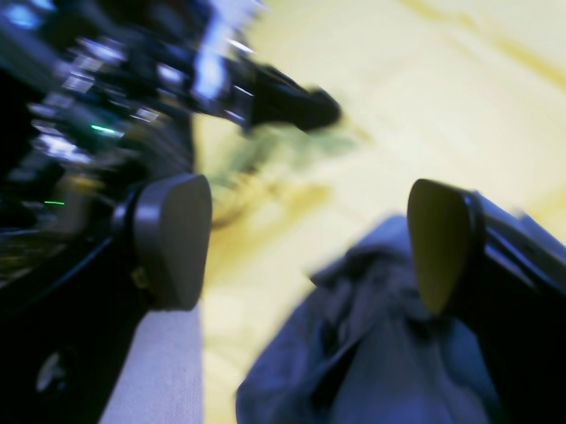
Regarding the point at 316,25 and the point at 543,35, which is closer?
the point at 543,35

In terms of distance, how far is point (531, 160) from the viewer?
24.0 centimetres

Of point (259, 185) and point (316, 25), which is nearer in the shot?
point (259, 185)

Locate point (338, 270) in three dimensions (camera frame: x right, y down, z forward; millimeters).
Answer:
(46, 49, 267)

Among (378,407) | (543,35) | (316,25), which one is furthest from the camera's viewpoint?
(316,25)

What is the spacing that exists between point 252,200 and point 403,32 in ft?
0.965

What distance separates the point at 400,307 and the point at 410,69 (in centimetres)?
27.8

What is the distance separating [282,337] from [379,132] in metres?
0.223

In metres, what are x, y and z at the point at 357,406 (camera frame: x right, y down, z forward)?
(0.049, 0.128, 0.208)

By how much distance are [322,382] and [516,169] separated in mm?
220

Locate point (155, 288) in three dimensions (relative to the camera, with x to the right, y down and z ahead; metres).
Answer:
(-0.030, 0.018, 0.080)

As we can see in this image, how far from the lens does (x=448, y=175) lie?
0.877ft

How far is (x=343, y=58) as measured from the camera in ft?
1.438

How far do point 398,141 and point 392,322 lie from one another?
0.179m

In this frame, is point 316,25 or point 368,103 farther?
point 316,25

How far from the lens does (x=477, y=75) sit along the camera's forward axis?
0.311m

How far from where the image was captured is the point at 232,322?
0.297m

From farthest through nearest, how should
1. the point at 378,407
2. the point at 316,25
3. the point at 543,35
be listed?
the point at 316,25 → the point at 543,35 → the point at 378,407

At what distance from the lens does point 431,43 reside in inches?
14.57

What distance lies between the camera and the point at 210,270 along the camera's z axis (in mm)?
343

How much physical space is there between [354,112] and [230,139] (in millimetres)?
179

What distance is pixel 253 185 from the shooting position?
1.254 ft

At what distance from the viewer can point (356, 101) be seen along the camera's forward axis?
1.231 feet
